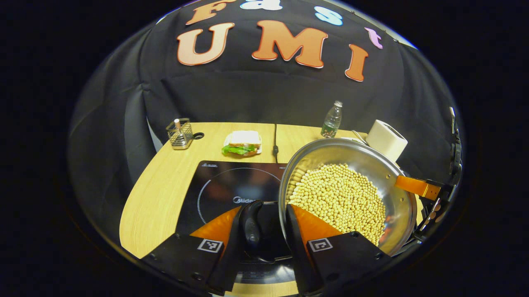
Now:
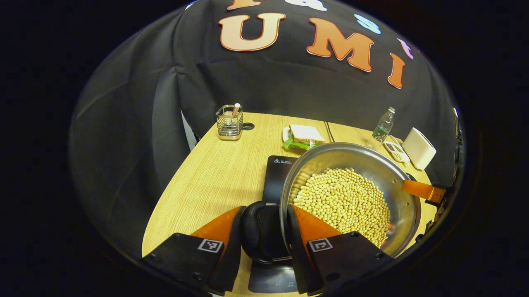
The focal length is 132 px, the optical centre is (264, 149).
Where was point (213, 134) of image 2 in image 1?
[167, 145]
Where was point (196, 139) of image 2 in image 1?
hidden
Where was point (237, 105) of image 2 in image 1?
[179, 120]
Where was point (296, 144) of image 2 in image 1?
[231, 149]
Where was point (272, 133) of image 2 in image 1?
[218, 140]
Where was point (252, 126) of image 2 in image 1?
[202, 135]
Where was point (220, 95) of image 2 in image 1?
[182, 107]
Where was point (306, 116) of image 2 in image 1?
[258, 120]
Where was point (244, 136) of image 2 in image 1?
[193, 145]
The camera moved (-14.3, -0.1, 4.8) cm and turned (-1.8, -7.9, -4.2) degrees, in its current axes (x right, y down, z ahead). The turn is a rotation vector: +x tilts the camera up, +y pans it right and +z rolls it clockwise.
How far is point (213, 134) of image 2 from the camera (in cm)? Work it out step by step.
Same point in image 1: (167, 145)
Lens distortion: too large to triangulate
Depth: about 46.3 cm
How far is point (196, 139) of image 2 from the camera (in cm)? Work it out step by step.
Same point in image 1: hidden, so can't triangulate
Depth: about 82.4 cm
